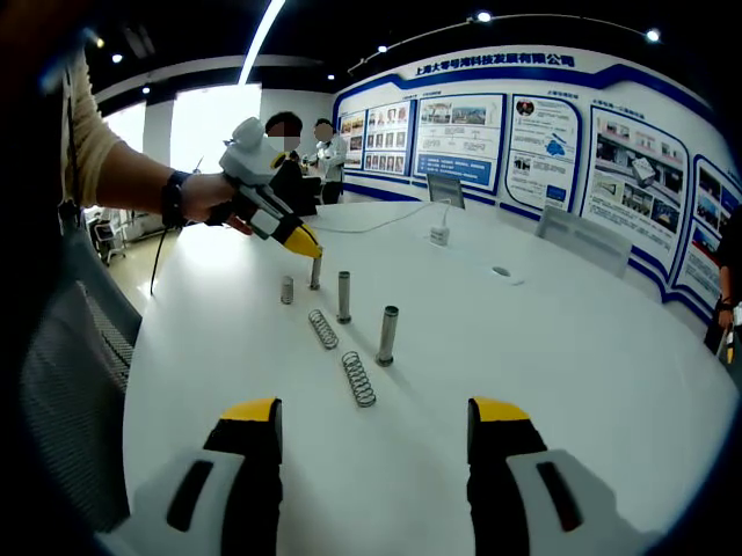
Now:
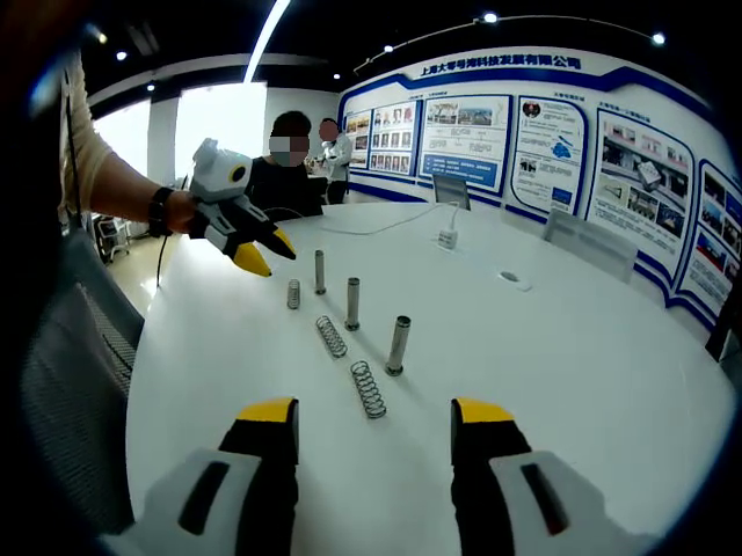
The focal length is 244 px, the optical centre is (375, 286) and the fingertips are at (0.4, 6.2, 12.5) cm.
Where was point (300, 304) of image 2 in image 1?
[293, 299]
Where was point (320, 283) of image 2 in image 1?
[314, 279]
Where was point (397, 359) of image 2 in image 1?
[386, 350]
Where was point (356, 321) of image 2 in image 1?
[348, 314]
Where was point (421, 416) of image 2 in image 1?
[411, 405]
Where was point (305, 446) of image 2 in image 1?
[293, 442]
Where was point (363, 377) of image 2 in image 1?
[353, 367]
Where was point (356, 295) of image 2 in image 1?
[347, 289]
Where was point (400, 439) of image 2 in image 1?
[390, 429]
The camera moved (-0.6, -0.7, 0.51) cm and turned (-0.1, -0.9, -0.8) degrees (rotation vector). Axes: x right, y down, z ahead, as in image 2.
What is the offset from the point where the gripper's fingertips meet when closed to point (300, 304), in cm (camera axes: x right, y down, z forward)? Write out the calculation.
Match in image 1: (293, 299)
Lens distortion: small
With the camera's turn undone = (293, 299) rotated by (0.1, 0.9, 0.8) degrees = (297, 297)
Parallax in y = 297 - 304 = -7 px, too small to triangulate
Depth ≈ 29.3 cm
Right of the camera ≈ -9.3 cm
Down from the camera ≈ 2.3 cm
From the fingertips = (right, down, depth) - fingertips = (-9.3, 2.3, 29.3) - (0.4, 6.2, 12.5) = (-9.7, -3.9, 16.8) cm
Between the fingers? no
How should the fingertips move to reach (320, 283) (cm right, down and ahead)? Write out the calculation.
Match in image 1: (314, 279)
Lens distortion: small
With the camera's turn undone = (314, 279) rotated by (0.1, 0.9, 0.8) degrees = (318, 278)
Parallax in y = 278 - 283 = -5 px, too small to triangulate
Depth ≈ 31.3 cm
Right of the camera = (x - centre x) × depth / focal length = (320 - 375) × 31.3 / 244 = -7.1 cm
Down from the camera = (y - centre y) × depth / focal length = (283 - 286) × 31.3 / 244 = -0.4 cm
From the fingertips = (right, down, depth) - fingertips = (-7.1, -0.4, 31.3) - (0.4, 6.2, 12.5) = (-7.5, -6.6, 18.8) cm
Between the fingers? no
